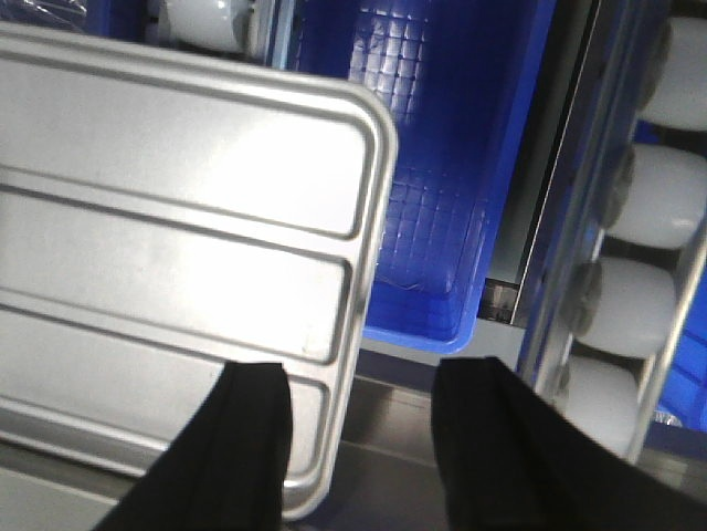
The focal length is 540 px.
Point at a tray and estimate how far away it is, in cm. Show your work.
Location: (192, 201)
Edges: (129, 473), (203, 58)
Size in the image = √((203 − 129)² + (473 − 58)²) = 422 px
Actual size ≈ 13.2 cm
Depth = focal length × actual size / size in the image = 540 × 13.2 / 422 = 16.9 cm
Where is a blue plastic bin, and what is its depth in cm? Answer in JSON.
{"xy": [453, 65], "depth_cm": 62.9}
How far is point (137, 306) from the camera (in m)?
0.172
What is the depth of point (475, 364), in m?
0.102
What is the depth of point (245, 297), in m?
0.167
